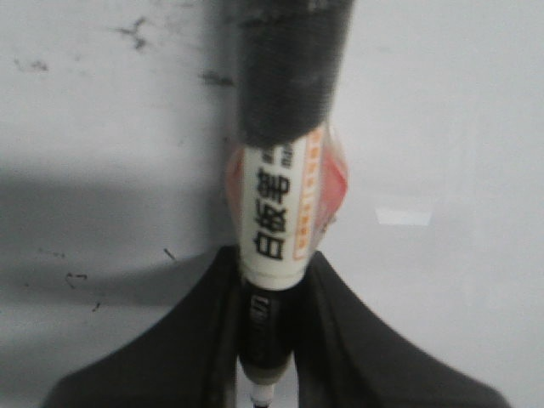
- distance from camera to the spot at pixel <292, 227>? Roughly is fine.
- 9 cm
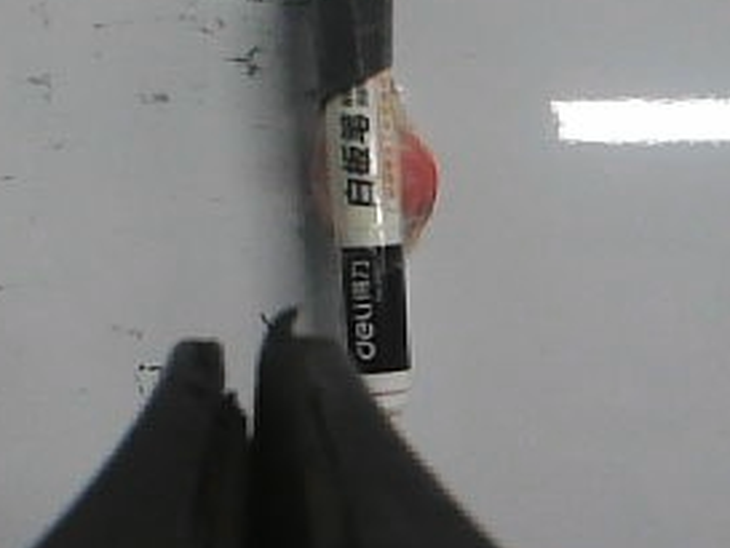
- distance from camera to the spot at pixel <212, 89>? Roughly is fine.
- 31 cm
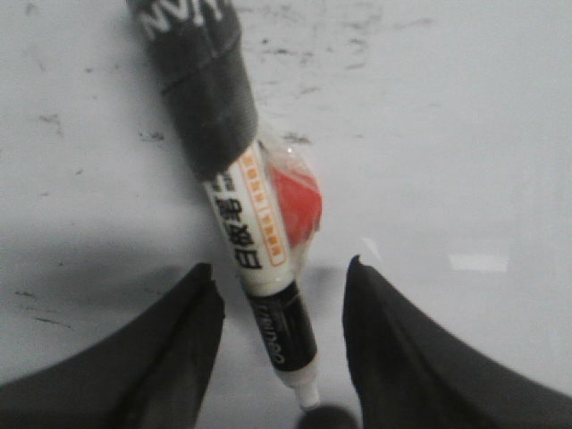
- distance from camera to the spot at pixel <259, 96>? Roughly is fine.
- 12 cm
